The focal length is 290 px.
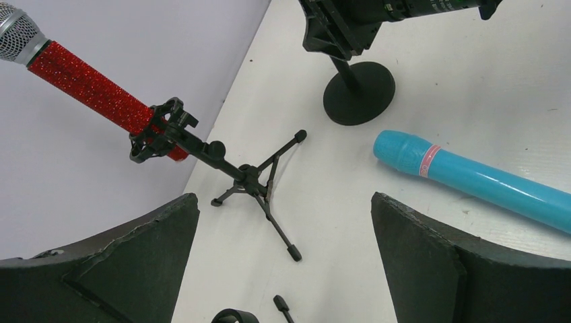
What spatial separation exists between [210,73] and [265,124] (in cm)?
19.3

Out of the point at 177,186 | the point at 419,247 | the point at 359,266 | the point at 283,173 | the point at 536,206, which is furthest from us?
the point at 177,186

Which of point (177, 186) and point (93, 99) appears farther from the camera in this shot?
point (177, 186)

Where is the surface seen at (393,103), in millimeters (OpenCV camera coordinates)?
(145, -84, 405)

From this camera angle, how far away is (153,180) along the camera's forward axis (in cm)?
53.7

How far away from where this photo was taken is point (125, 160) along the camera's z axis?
49.7 cm

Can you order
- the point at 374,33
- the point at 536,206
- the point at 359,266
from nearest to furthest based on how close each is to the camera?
the point at 536,206, the point at 374,33, the point at 359,266

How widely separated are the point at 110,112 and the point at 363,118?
320 mm

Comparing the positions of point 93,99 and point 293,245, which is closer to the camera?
point 93,99

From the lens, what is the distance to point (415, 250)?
9.9 cm

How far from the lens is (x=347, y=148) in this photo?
0.413 m

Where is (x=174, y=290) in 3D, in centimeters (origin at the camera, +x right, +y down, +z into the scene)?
(-4.6, 5.0, 11.5)

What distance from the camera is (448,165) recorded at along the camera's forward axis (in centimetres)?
29.8

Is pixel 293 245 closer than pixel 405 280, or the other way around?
pixel 405 280

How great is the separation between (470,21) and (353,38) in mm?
234

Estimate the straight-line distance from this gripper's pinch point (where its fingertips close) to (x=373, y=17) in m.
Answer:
0.199

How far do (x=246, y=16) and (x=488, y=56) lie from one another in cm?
51.5

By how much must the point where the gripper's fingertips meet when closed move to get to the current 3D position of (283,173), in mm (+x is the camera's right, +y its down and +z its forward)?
(-8, -5, 304)

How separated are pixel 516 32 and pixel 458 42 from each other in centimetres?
6.3

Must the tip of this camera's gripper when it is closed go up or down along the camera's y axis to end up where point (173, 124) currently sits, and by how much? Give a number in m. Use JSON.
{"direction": "up", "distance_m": 0.061}

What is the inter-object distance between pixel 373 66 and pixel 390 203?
1.185 ft

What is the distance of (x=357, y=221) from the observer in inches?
14.15

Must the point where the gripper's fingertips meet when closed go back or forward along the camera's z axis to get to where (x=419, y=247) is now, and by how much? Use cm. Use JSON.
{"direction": "back", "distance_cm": 5.3}

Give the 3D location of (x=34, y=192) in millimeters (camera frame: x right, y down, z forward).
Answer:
(-361, 39, 407)

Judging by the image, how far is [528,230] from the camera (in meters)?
0.270

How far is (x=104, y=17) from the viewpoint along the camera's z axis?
1.493ft

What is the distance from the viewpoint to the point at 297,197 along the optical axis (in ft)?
1.380
